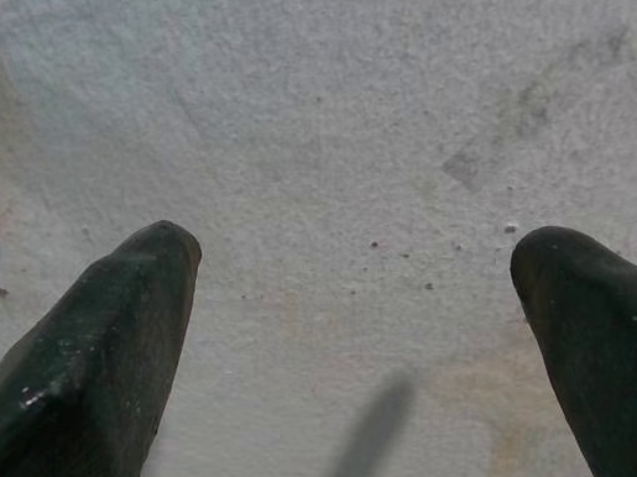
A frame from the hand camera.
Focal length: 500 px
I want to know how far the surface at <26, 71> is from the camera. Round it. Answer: 12 centimeters.
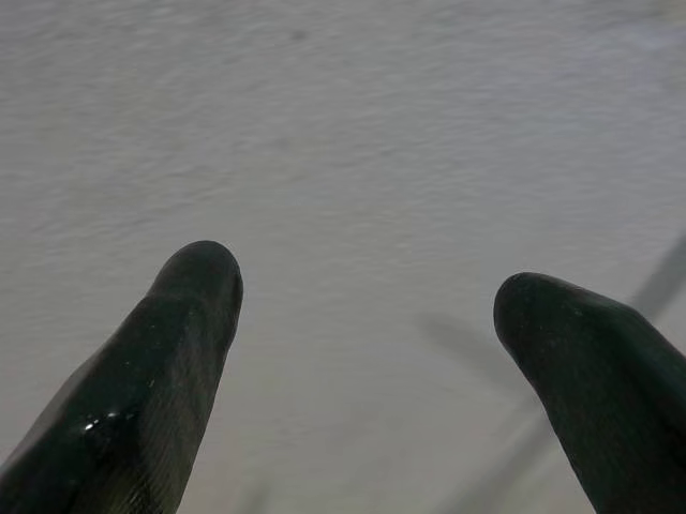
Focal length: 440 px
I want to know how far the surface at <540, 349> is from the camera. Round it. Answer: 9 centimeters.
